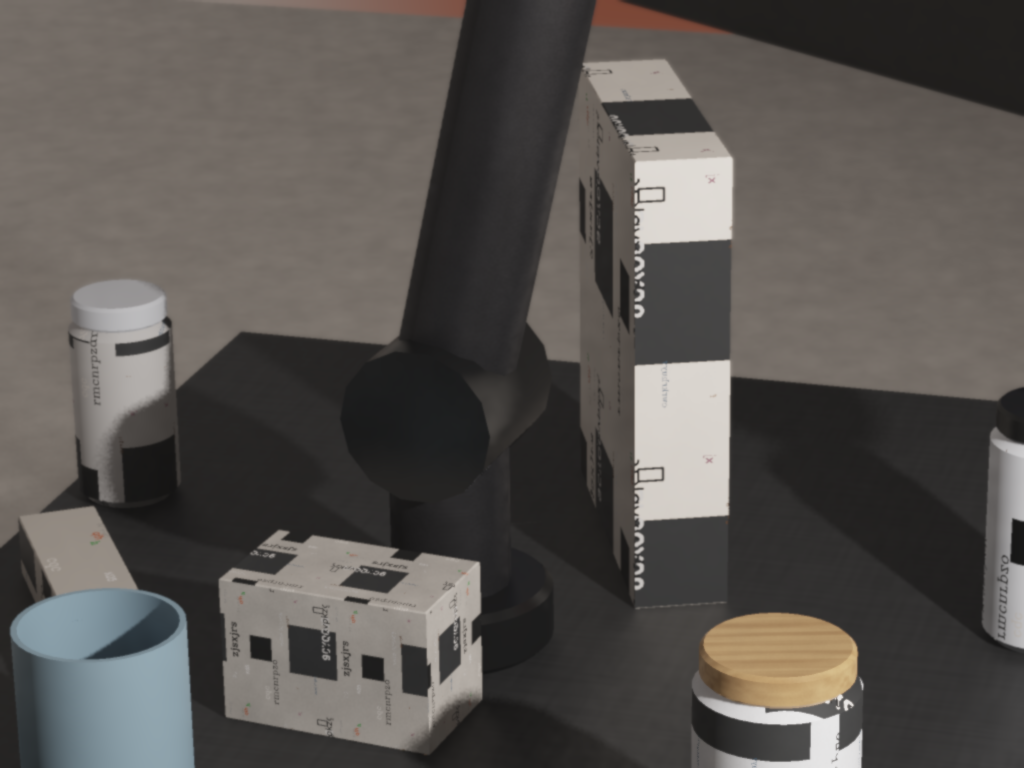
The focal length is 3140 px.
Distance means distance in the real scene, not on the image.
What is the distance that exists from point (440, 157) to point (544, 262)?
316.2 cm

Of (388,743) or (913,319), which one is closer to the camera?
(388,743)

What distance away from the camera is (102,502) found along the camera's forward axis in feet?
6.181

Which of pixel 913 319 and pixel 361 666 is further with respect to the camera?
pixel 913 319

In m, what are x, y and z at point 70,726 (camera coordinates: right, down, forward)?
(-0.209, 0.162, 1.486)

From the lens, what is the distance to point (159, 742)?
59.11 inches

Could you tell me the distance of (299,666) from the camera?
62.74 inches

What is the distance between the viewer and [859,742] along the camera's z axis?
4.551ft

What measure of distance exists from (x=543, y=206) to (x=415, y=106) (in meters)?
4.004

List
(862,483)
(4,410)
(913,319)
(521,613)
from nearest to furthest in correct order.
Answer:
1. (521,613)
2. (862,483)
3. (4,410)
4. (913,319)

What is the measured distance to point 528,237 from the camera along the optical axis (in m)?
1.598

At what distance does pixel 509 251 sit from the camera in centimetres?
159.5

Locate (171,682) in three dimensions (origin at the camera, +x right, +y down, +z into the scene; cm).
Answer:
(-16.3, 14.3, 149.9)

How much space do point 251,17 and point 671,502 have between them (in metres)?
4.584

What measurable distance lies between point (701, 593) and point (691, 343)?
14.8 cm

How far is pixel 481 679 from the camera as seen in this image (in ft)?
5.360

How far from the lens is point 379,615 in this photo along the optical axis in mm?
1564
